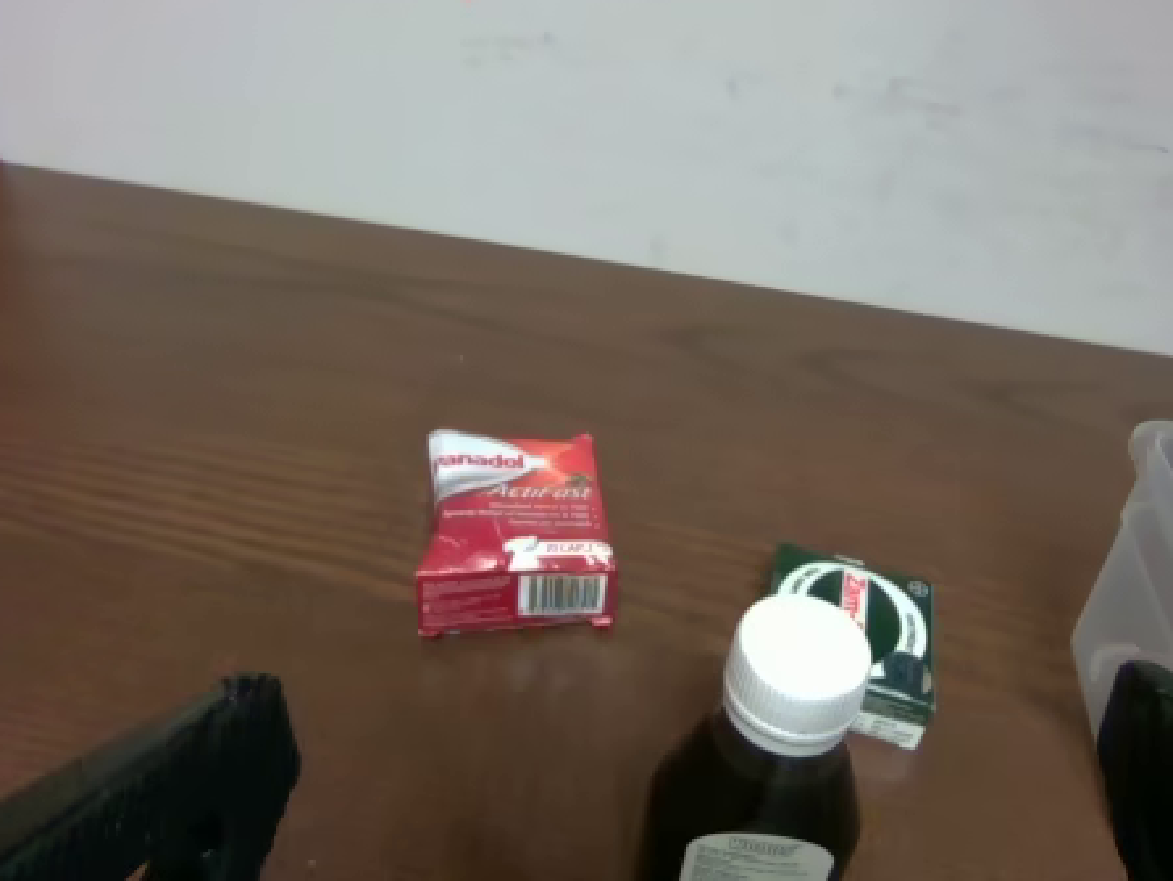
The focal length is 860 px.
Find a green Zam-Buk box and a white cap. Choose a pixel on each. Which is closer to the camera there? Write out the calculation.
Green Zam-Buk box: pixel (885, 600), depth: about 31.7 cm
White cap: pixel (795, 674), depth: about 17.5 cm
Depths: 17.5 < 31.7
Closer to the camera: white cap
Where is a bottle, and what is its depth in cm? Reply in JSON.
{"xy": [756, 790], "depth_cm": 18.6}
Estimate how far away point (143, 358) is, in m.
0.44
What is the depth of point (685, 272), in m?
0.61
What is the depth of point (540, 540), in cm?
31.2
